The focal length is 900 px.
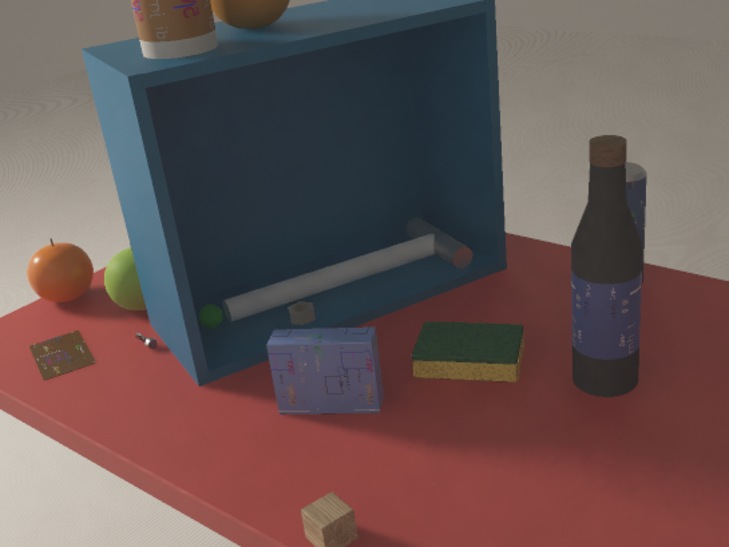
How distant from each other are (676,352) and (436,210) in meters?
0.376

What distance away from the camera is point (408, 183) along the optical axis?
1123 mm

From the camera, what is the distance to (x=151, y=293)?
95.3 centimetres

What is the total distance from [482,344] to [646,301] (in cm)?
21.0

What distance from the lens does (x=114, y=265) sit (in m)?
1.018

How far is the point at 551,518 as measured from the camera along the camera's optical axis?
2.199 ft

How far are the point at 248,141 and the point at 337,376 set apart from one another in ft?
1.064

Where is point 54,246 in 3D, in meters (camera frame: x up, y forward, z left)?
(0.032, 1.072, 0.365)

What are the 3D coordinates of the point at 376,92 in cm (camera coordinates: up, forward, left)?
(21.3, 105.5, -1.4)

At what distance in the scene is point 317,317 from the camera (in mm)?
963

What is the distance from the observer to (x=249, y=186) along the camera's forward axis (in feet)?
3.334

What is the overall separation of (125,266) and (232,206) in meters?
0.136

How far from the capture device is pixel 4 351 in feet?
3.282

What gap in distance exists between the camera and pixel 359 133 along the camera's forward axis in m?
1.062

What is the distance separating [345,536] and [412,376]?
227mm

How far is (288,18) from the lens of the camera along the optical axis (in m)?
0.918

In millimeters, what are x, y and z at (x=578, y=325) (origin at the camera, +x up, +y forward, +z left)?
(-46, 783, -189)

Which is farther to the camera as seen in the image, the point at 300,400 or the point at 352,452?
the point at 300,400

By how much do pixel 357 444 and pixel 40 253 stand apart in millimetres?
500
